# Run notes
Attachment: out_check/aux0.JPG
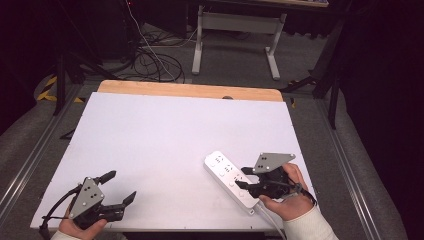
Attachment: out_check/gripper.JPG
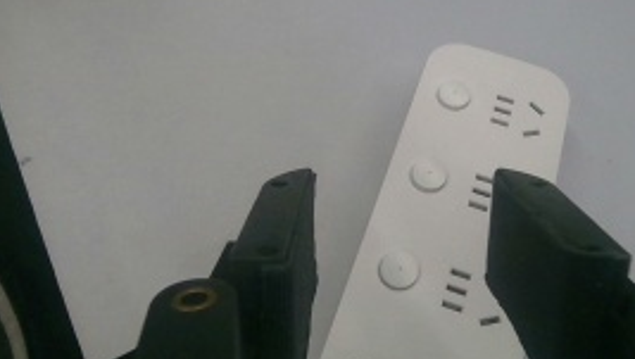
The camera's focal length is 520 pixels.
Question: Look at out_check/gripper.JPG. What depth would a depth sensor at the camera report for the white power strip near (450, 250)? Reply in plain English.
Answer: Roughly 7.6 in.

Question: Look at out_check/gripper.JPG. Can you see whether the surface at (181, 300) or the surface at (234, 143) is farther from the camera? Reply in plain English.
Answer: The surface at (234, 143) is the more distant one.

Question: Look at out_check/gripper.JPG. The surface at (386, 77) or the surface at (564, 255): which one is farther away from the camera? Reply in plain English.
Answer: The surface at (386, 77) lies farther out.

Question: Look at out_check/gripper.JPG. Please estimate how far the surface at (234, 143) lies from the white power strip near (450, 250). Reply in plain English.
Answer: 4.5 in

